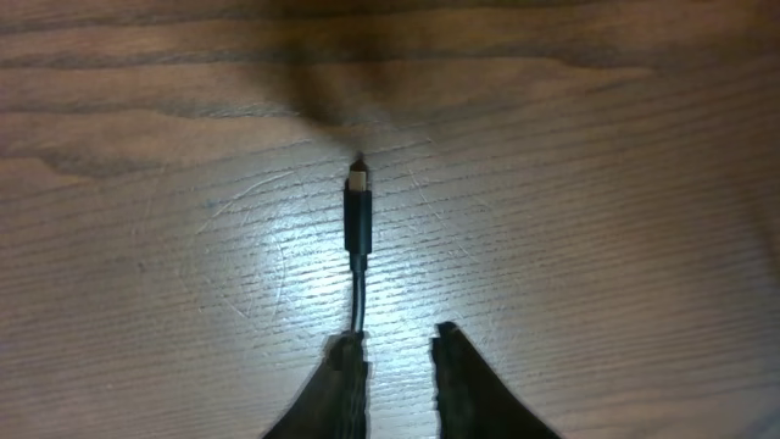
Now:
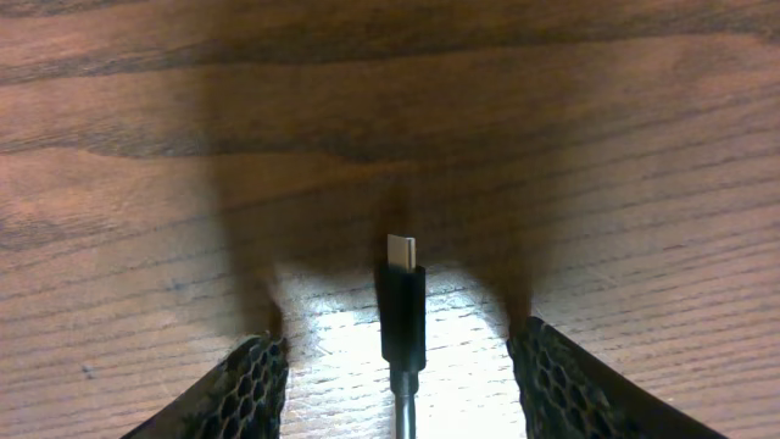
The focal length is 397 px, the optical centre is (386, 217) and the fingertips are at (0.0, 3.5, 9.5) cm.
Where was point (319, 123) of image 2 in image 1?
[308, 100]
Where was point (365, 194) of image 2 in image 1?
[336, 145]
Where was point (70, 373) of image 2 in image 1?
[129, 267]
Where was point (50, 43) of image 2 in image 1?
[140, 43]
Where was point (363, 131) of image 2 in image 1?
[336, 105]
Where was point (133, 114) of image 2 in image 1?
[189, 89]
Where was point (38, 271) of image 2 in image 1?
[115, 193]
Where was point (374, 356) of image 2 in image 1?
[339, 254]
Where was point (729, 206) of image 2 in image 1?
[554, 160]
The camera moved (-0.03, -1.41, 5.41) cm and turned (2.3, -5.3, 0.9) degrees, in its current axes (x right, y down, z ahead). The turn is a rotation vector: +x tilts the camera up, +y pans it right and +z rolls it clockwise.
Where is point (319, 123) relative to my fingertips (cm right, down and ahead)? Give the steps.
Same point in image 1: (308, 100)
Lens distortion: small
With the camera's turn undone = (308, 100) rotated by (-2.3, 5.3, -0.9) degrees = (345, 120)
Shift in x = 345 − 319 = 26 px
Pixels from centre = 345 − 386 = -41 px
Depth = (focal length × move right − pixels from centre × move ahead) ÷ shift = (397 × (-0.03) − (-41) × 5.41) ÷ 26 = (-11.91 − (-221.81)) ÷ 26 = 209.9 ÷ 26 = 8.1 cm
Right of the camera = (x − centre x) × depth ÷ focal length = (319 − 386) × 8.1 ÷ 397 = -1.4 cm
Down from the camera = (y − centre y) × depth ÷ focal length = (123 − 217) × 8.1 ÷ 397 = -1.9 cm
From the fingertips = (right, down, depth) − fingertips = (-1.4, -1.9, 8.1) − (0.0, 3.5, 9.5) = (-1.4, -5.4, -1.4) cm
Would closing now pinch that exact spot? no
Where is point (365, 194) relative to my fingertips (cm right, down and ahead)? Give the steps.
Same point in image 1: (336, 145)
Lens distortion: small
With the camera's turn undone = (336, 145) rotated by (-2.3, 5.3, -0.9) degrees = (372, 162)
Shift in y = 162 − 194 = -32 px
Pixels from centre = 162 − 217 = -55 px
Depth = (focal length × move down − pixels from centre × move ahead) ÷ shift = (397 × (-1.41) − (-55) × 5.41) ÷ (-32) = (-559.77 − (-297.55)) ÷ (-32) = -262.22 ÷ (-32) = 8.2 cm
Right of the camera = (x − centre x) × depth ÷ focal length = (365 − 386) × 8.2 ÷ 397 = -0.4 cm
Down from the camera = (y − centre y) × depth ÷ focal length = (194 − 217) × 8.2 ÷ 397 = -0.5 cm
From the fingertips = (right, down, depth) − fingertips = (-0.4, -0.5, 8.2) − (0.0, 3.5, 9.5) = (-0.4, -4.0, -1.3) cm
Would closing now pinch that exact spot? no
